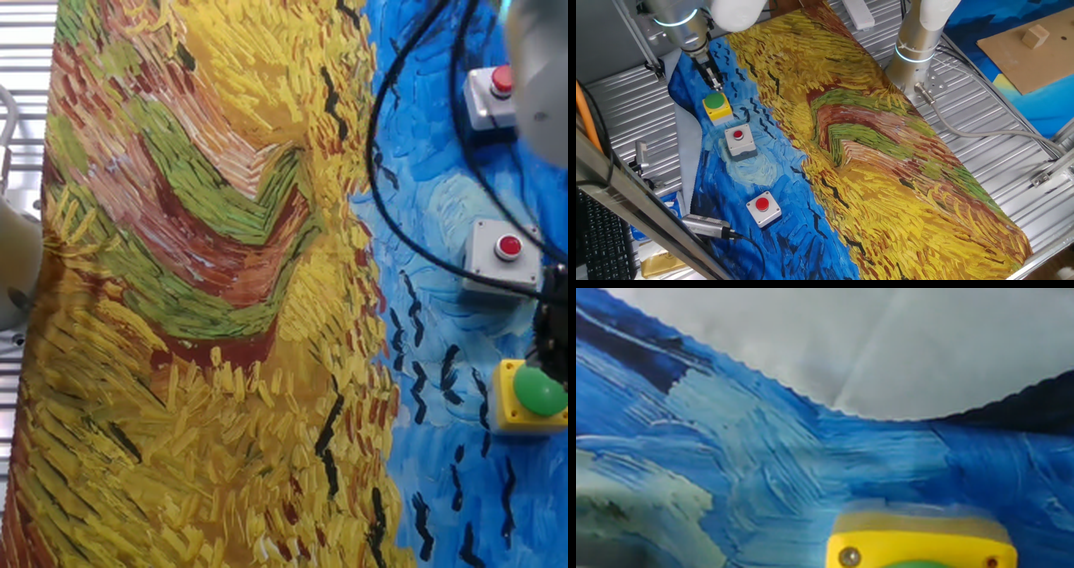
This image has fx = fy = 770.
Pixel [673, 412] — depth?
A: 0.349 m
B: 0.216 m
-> A
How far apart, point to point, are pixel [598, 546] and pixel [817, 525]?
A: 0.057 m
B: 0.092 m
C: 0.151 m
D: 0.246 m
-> B
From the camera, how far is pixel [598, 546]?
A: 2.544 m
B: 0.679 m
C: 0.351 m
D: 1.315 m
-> C
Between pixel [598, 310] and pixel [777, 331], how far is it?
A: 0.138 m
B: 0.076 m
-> B
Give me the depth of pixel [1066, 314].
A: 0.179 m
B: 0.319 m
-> B
